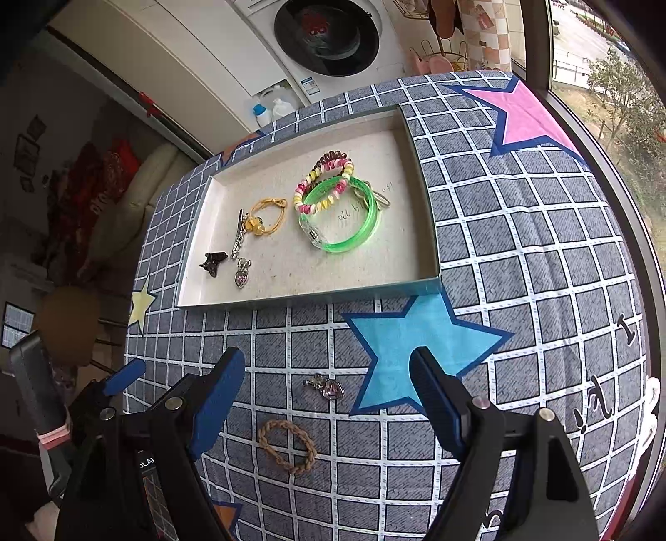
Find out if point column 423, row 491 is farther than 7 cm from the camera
Yes.
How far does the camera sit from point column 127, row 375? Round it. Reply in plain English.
From where the picture was taken, point column 127, row 375 is about 19 cm away.
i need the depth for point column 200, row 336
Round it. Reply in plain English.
The z-distance from the camera to point column 200, row 336 is 29 cm.
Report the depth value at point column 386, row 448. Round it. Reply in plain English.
The distance from the camera to point column 386, row 448 is 17 cm.
